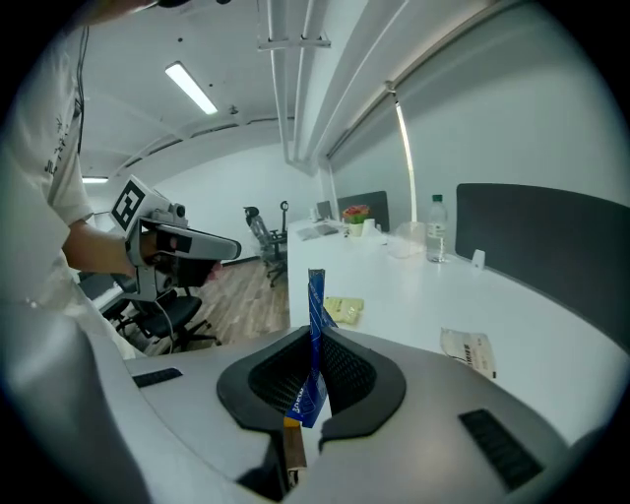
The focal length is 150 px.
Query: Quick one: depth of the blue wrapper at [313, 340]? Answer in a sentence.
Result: The distance from the camera to the blue wrapper at [313, 340] is 0.10 metres.
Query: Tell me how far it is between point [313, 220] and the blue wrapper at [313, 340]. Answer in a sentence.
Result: A string stretched from point [313, 220] to the blue wrapper at [313, 340] would measure 1.93 metres.
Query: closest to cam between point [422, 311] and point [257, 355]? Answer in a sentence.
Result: Comparing point [422, 311] and point [257, 355], the smaller distance from the camera belongs to point [257, 355].
